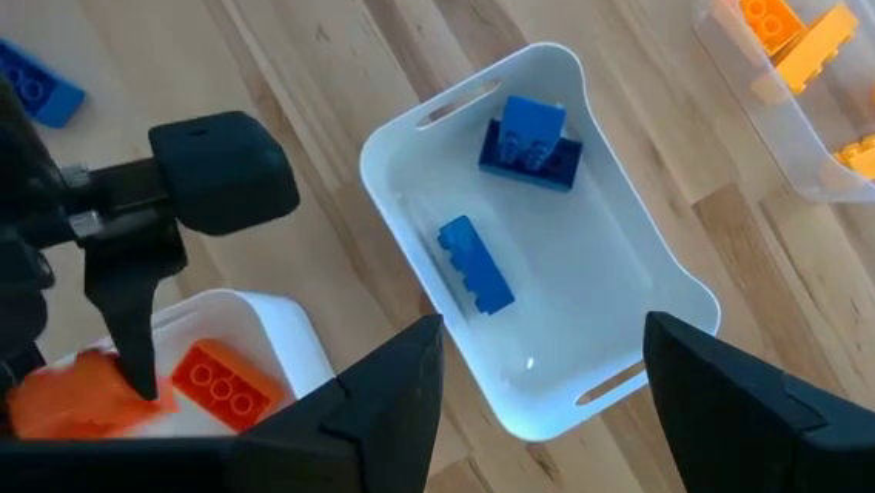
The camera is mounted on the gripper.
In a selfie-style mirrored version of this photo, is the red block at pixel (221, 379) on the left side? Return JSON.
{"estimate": "no"}
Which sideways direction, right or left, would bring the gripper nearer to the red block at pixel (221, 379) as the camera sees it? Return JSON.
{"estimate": "left"}
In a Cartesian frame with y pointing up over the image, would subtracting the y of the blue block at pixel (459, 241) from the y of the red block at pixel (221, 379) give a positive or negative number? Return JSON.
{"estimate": "negative"}
